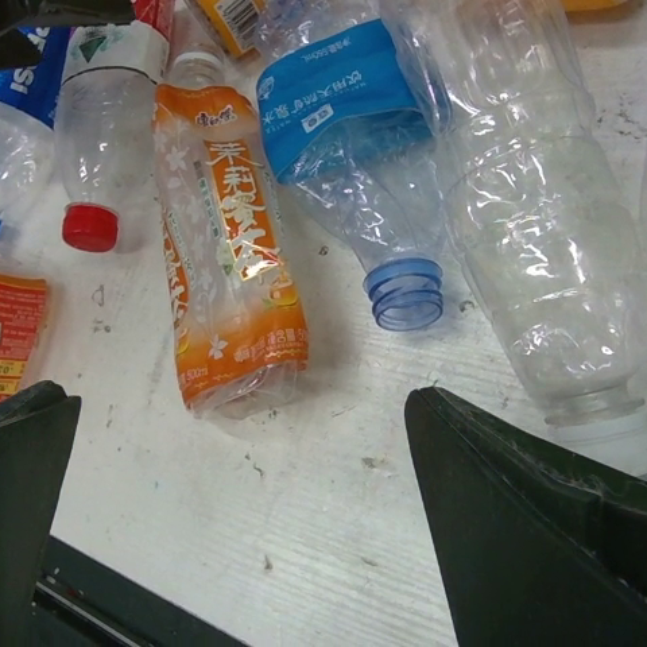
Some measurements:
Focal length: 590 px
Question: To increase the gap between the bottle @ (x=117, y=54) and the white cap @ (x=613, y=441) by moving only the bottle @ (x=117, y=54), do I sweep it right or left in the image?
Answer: left

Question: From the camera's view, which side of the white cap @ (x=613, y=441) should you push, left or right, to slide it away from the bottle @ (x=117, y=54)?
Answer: left

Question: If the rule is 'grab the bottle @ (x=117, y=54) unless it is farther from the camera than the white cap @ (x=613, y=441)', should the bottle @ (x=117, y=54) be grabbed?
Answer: no

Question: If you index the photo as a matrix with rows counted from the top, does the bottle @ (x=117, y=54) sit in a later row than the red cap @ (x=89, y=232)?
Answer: no

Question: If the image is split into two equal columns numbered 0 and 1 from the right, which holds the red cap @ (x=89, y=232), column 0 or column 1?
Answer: column 1

